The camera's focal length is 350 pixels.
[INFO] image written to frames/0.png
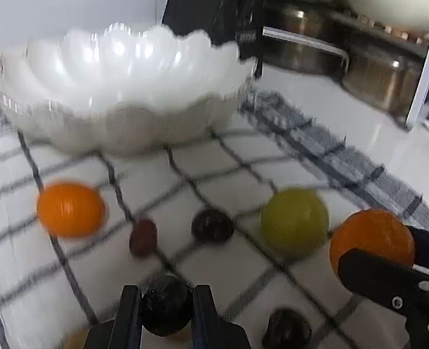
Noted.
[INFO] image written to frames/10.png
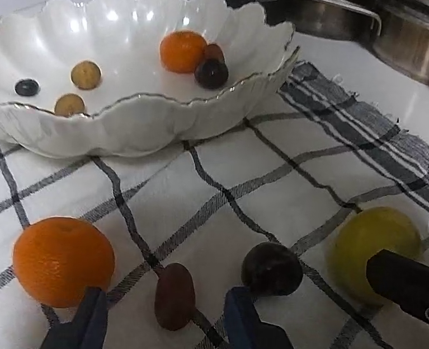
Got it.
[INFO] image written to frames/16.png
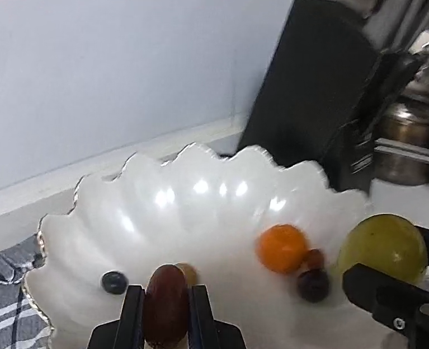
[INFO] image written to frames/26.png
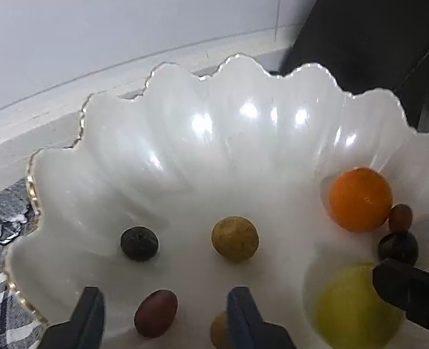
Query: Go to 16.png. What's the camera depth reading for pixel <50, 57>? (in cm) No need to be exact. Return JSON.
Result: {"estimate_cm": 28}
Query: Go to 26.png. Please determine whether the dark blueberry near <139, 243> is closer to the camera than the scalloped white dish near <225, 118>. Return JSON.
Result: {"estimate": true}
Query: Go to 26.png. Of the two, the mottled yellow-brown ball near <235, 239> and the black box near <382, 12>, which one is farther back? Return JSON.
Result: {"estimate": "black box"}
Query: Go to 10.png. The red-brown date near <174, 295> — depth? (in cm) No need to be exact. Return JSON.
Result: {"estimate_cm": 14}
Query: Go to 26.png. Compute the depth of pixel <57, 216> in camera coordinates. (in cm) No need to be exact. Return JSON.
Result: {"estimate_cm": 16}
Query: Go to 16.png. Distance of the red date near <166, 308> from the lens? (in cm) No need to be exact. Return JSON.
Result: {"estimate_cm": 11}
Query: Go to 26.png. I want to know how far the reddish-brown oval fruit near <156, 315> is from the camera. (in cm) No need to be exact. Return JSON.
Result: {"estimate_cm": 16}
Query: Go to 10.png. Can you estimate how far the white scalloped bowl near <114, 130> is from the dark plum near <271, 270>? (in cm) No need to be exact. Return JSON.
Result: {"estimate_cm": 10}
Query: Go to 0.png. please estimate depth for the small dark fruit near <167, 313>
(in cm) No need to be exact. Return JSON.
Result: {"estimate_cm": 11}
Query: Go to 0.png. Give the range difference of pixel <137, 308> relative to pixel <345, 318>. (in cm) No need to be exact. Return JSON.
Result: {"estimate_cm": -10}
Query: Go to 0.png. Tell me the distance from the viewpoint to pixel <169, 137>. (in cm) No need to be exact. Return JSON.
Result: {"estimate_cm": 29}
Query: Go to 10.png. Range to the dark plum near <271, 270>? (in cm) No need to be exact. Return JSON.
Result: {"estimate_cm": 15}
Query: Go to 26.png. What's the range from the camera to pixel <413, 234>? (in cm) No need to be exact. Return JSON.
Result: {"estimate_cm": 21}
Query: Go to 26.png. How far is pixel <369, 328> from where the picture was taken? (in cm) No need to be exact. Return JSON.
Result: {"estimate_cm": 14}
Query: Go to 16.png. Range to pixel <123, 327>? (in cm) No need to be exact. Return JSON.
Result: {"estimate_cm": 9}
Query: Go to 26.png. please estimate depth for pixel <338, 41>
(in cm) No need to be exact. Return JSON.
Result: {"estimate_cm": 28}
